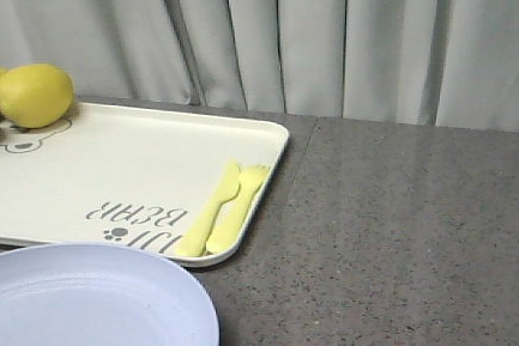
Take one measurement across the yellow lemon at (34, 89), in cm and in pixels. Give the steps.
Real span: about 6.7 cm
Edge pixels: (34, 64), (34, 127)
Apparent span = 127 - 64 = 63 px
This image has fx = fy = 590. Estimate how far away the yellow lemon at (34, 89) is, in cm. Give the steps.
Depth = focal length * real span / apparent span = 590 * 6.7 / 63 = 62.7 cm
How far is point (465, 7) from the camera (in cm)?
62.0
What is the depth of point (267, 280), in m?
0.46
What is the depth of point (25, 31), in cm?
71.7
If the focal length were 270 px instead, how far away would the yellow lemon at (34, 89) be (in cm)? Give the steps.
Depth = focal length * real span / apparent span = 270 * 6.7 / 63 = 28.7 cm
